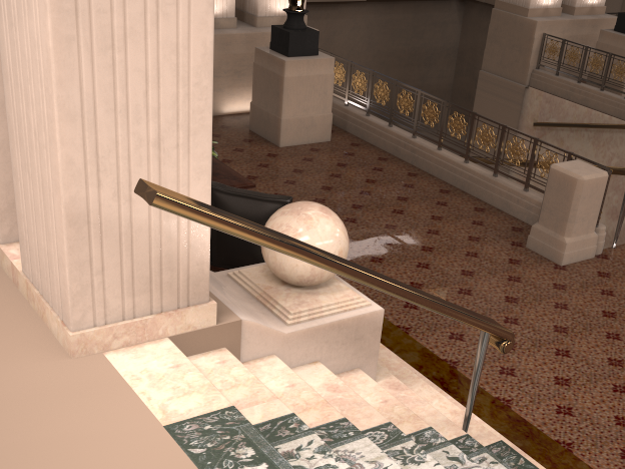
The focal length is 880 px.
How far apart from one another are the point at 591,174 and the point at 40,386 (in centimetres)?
537

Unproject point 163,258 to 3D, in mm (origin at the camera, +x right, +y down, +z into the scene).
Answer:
(-689, 113, 4136)

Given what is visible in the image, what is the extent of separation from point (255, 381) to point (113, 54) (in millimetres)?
1606

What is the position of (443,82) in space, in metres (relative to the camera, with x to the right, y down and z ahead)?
(3.33, -3.81, 23.01)

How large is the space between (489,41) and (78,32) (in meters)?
11.9

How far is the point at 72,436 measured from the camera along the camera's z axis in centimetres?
350

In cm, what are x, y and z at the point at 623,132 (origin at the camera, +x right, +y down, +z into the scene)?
(440, -142, 1264)

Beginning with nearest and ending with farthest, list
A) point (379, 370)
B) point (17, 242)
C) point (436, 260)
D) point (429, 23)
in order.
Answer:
1. point (17, 242)
2. point (379, 370)
3. point (436, 260)
4. point (429, 23)

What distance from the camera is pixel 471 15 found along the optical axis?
879 inches

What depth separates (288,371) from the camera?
4.56m

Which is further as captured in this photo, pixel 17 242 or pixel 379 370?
pixel 379 370

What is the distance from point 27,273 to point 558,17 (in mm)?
11572

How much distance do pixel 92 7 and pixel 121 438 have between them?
1682 mm

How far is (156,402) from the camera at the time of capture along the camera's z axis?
3762mm

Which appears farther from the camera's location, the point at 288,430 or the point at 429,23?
the point at 429,23

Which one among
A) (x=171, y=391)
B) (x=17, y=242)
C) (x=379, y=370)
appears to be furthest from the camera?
(x=379, y=370)

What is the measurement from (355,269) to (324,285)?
127cm

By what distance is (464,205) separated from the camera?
901 cm

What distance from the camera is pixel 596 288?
24.5 ft

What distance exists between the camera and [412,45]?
2201 centimetres

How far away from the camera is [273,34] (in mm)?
10248

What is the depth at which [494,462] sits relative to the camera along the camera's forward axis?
4613 millimetres

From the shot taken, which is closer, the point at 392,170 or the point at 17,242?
the point at 17,242
